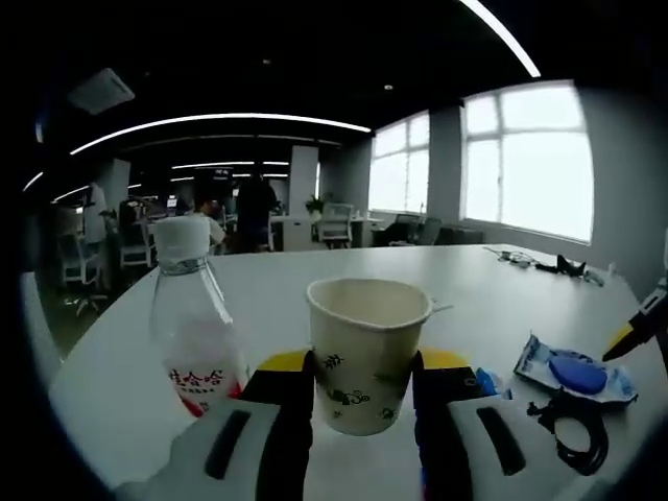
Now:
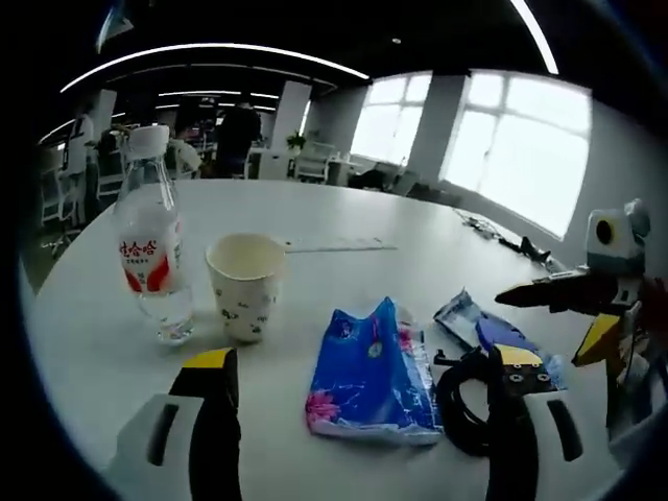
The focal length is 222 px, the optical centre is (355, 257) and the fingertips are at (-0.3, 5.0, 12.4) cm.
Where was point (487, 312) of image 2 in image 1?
[555, 349]
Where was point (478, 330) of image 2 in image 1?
[552, 369]
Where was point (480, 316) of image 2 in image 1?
[551, 355]
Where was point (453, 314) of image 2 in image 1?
[529, 362]
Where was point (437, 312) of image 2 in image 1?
[516, 365]
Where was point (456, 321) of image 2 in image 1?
[533, 368]
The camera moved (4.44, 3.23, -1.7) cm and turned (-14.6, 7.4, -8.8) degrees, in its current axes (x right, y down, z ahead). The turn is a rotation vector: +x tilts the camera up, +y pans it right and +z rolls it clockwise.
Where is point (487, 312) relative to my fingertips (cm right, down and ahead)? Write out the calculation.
In image 1: (555, 349)
Lens distortion: too large to triangulate
Depth: about 29.2 cm
Right of the camera: about 20.5 cm
Down from the camera: about 8.5 cm
Offset = (right, down, depth) - fingertips = (20.5, 8.5, 29.2) - (-0.3, 5.0, 12.4) = (20.8, 3.5, 16.8) cm
If I closed now, would that point be between the fingertips? no
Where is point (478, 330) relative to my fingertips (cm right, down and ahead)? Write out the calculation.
In image 1: (552, 369)
Lens distortion: too large to triangulate
Depth: about 25.3 cm
Right of the camera: about 16.4 cm
Down from the camera: about 9.7 cm
Offset = (right, down, depth) - fingertips = (16.4, 9.7, 25.3) - (-0.3, 5.0, 12.4) = (16.7, 4.7, 12.9) cm
If I closed now, would that point be between the fingertips? no
